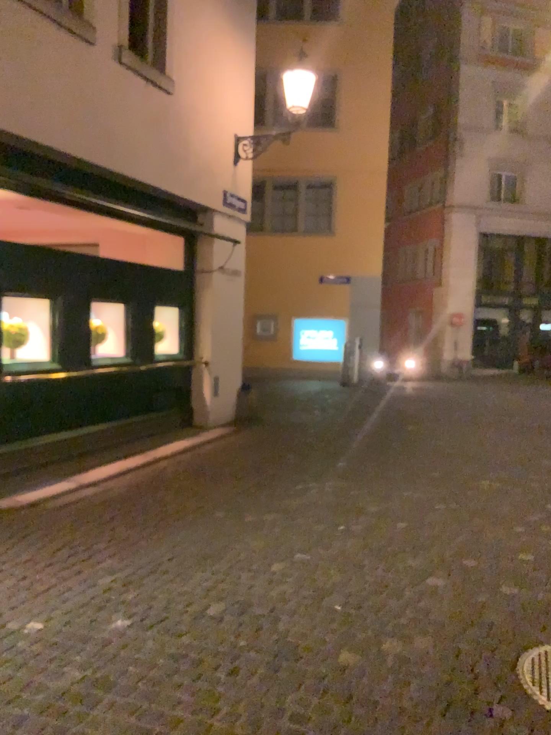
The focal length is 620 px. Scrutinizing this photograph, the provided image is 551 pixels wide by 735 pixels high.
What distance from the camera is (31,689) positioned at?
8.51 ft

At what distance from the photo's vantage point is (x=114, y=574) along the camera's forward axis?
148 inches

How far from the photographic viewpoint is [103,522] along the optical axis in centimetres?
470

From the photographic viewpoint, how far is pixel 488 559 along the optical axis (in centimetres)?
400

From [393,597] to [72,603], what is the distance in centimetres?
176

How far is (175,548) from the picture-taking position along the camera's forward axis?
13.8ft

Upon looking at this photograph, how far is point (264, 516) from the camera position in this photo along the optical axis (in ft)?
16.0

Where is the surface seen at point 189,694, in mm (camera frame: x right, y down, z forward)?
(-347, 1368, 2527)

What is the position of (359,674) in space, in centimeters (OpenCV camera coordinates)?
(37, 137, 269)

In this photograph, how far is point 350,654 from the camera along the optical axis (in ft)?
9.33

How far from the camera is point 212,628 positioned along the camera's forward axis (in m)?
3.07

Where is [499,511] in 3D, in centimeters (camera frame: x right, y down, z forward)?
(179, 121, 493)

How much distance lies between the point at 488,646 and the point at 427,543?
1.31 metres

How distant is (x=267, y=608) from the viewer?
3.28 metres
